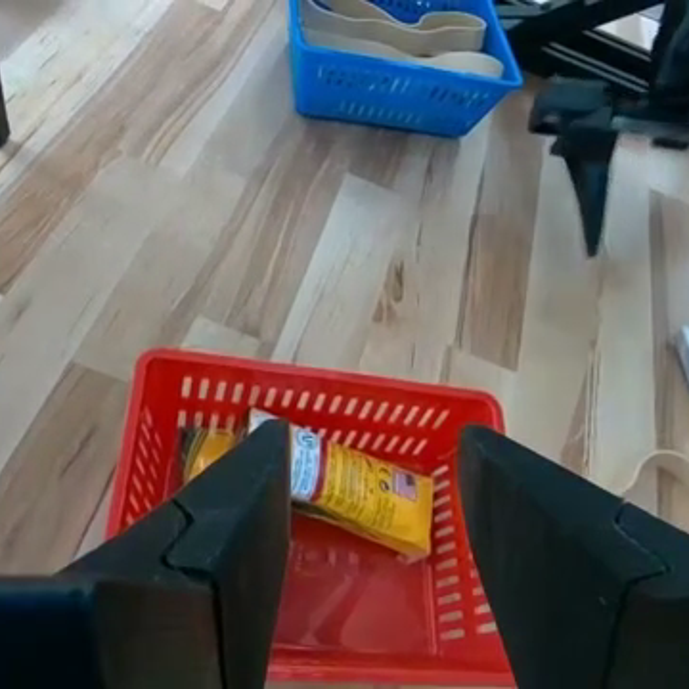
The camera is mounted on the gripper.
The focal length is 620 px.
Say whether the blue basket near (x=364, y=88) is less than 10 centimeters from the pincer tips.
No.
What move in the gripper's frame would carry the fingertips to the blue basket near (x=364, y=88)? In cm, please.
2.0 centimeters to the right; 7.7 centimeters up; 33.5 centimeters forward.
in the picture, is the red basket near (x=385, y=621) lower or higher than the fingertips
Lower.
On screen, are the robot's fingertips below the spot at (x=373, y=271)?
Yes.
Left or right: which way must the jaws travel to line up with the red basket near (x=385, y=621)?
Right.
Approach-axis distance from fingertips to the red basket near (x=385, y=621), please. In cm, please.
11.1 centimeters.
